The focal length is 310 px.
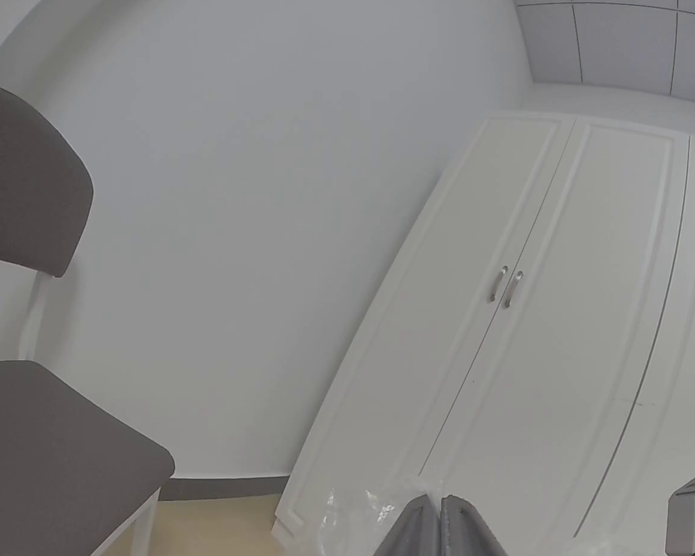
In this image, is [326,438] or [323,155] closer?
[326,438]

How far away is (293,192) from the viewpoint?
3.190ft

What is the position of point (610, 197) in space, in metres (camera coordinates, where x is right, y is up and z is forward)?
(0.707, 0.268, 0.667)

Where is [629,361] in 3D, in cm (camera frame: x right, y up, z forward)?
(60.6, -16.1, 47.2)

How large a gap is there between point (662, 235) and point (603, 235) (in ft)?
0.531

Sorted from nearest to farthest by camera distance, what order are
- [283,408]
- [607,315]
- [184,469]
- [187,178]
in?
[607,315] < [187,178] < [184,469] < [283,408]

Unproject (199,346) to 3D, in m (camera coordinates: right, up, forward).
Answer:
(-0.431, -0.177, 0.871)

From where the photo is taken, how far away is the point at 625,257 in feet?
1.886

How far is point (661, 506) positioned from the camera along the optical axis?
0.942 feet

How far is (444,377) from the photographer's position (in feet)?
2.434

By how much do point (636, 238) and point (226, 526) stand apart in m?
1.508

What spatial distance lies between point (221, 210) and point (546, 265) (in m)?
0.872

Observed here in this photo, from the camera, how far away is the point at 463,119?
1405 millimetres

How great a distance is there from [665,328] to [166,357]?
1.260m

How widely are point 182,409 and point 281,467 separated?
20.74 inches

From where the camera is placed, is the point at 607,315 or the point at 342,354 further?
the point at 342,354

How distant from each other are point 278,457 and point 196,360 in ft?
1.815

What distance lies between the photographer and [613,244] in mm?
610

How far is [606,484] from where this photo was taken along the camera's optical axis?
38.7cm

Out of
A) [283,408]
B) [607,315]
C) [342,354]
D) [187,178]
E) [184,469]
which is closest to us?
[607,315]

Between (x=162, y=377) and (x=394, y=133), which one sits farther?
(x=394, y=133)

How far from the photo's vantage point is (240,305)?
938 mm

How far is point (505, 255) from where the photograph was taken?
79.1cm
